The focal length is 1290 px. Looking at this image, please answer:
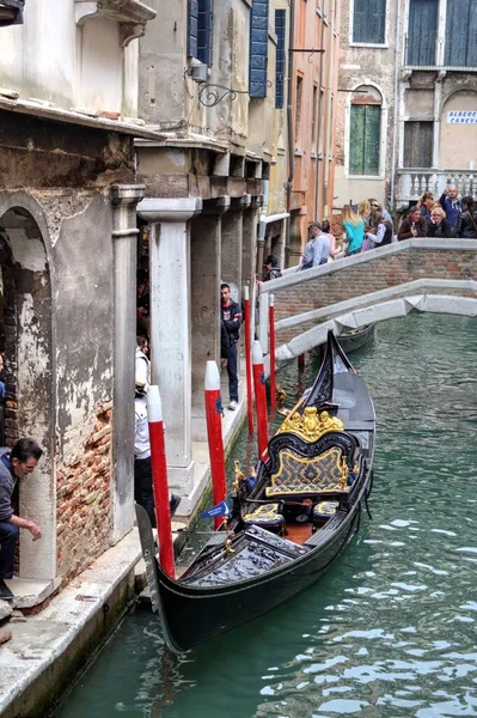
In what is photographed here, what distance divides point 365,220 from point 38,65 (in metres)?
8.74

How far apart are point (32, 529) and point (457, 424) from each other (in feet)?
21.0

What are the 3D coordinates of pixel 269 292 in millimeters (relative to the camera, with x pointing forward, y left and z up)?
(12273, -295, 630)

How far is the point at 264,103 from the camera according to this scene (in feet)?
38.6

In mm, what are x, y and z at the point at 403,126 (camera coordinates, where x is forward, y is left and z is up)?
(21656, -2765, 3897)

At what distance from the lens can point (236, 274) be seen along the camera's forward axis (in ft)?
35.6

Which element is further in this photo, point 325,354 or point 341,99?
point 341,99

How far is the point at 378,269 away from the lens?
1177 centimetres

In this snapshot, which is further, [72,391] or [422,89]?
[422,89]

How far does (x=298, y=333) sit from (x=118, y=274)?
623 centimetres

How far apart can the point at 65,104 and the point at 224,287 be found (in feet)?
15.1

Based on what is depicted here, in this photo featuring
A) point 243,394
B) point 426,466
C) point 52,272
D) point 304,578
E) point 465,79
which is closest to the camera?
point 52,272

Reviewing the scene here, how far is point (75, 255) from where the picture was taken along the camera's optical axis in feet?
17.9

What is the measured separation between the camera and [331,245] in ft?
42.7

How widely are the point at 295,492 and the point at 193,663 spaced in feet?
5.63

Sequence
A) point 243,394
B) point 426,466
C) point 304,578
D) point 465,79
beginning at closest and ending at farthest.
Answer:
point 304,578
point 426,466
point 243,394
point 465,79

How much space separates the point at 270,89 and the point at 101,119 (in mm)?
7091

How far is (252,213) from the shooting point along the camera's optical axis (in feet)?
39.4

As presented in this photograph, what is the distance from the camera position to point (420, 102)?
2159 centimetres

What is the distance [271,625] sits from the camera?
20.0 ft

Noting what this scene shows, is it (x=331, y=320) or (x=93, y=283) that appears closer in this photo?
(x=93, y=283)

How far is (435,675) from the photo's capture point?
5.54m

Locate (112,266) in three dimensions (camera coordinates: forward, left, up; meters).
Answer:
(5.97, 0.58, 0.43)
